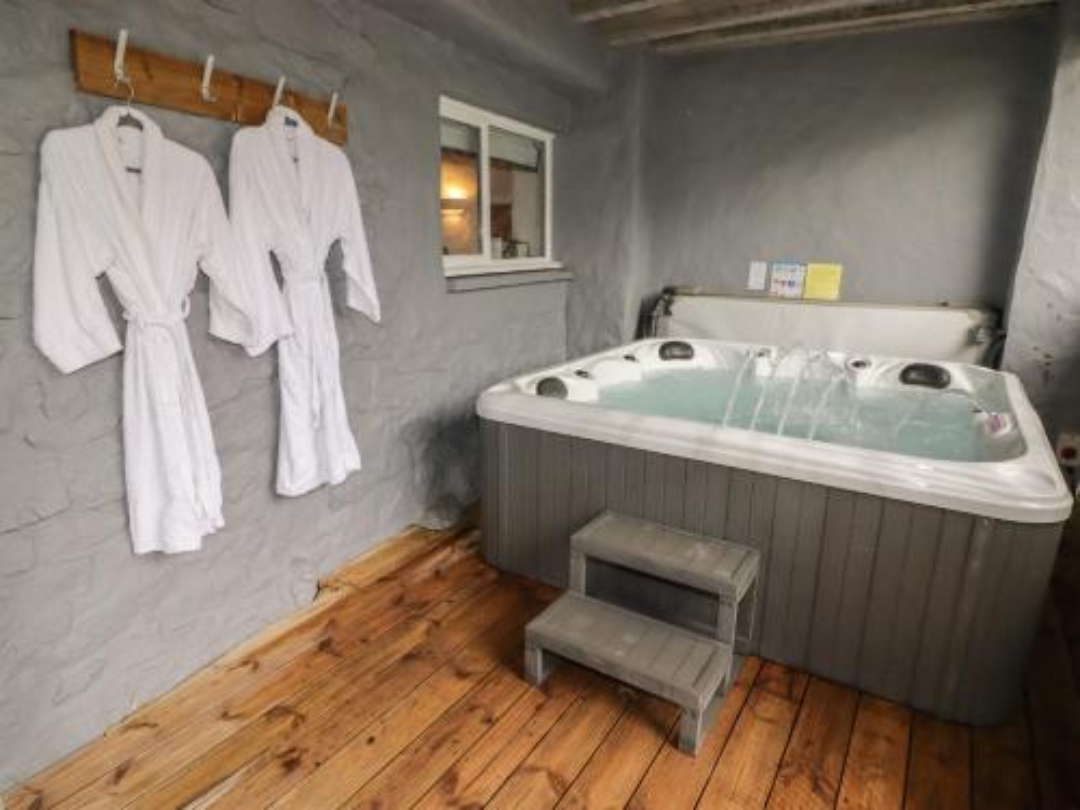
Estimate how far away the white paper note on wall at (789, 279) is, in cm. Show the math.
Edge pixels: (769, 279), (804, 279)
Actual size ~ 19.4 cm
Size in pixels = 804 - 769 = 35 px
Focal length ~ 620 px
Depth = focal length * actual size / size in pixels = 620 * 19.4 / 35 = 343.7 cm
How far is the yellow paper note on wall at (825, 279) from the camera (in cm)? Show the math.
Edge pixels: (803, 282), (842, 282)
Actual size ~ 20.5 cm
Size in pixels = 842 - 803 = 39 px
Depth = focal length * actual size / size in pixels = 620 * 20.5 / 39 = 325.9 cm
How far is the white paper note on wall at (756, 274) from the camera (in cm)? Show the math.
Edge pixels: (757, 260), (757, 291)
Actual size ~ 17.3 cm
Size in pixels = 291 - 260 = 31 px
Depth = focal length * actual size / size in pixels = 620 * 17.3 / 31 = 346.0 cm
